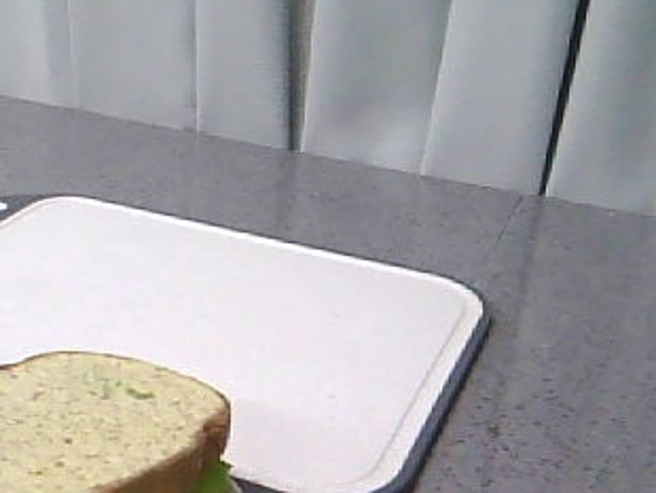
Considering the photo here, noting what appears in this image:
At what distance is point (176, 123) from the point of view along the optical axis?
867 millimetres

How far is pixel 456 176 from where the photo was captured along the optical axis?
81.0 cm

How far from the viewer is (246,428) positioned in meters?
0.468

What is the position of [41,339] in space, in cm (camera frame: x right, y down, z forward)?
(-14.7, 4.7, 52.2)

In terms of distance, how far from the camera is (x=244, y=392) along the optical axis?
49.6 cm

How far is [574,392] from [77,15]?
52.7 centimetres

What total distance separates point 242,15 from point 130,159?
0.458 ft

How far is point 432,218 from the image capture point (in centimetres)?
73.2

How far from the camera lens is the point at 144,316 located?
0.553 metres

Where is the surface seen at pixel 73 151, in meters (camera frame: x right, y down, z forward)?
(-0.196, -0.074, 0.793)

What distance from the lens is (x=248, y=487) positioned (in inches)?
16.81

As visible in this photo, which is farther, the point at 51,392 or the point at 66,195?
the point at 66,195

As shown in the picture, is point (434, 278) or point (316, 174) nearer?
point (434, 278)

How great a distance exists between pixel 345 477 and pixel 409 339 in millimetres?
132

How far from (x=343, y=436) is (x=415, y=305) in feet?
0.474

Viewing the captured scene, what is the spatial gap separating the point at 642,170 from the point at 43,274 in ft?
1.417

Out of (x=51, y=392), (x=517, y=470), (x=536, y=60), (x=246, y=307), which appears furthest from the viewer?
(x=536, y=60)

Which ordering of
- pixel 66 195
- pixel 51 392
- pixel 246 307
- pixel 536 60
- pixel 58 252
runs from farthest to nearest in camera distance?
pixel 536 60
pixel 66 195
pixel 58 252
pixel 246 307
pixel 51 392

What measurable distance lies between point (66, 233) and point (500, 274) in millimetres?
271

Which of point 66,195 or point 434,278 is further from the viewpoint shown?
point 66,195

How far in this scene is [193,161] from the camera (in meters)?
0.796

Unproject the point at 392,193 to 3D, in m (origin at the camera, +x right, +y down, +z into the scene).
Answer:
(0.046, -0.038, 0.772)

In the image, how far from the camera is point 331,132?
83.1 cm
